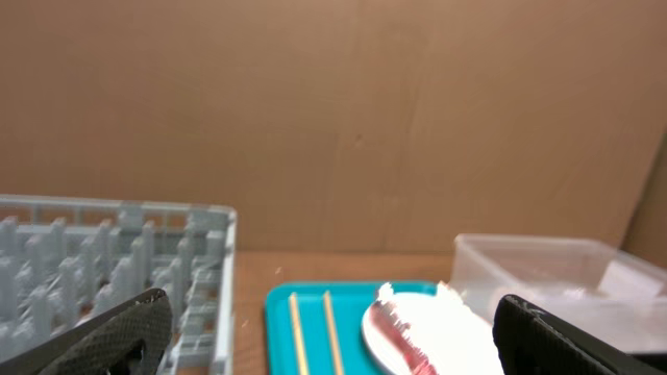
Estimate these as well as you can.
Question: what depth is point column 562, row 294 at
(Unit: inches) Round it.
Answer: 25 in.

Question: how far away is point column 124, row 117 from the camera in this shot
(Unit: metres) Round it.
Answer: 0.53 m.

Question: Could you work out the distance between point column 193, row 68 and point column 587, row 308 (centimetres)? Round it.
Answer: 65 cm.

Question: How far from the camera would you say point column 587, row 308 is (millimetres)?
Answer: 425 mm.

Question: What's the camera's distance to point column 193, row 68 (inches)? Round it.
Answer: 21 in.

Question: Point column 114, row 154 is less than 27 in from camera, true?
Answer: Yes.

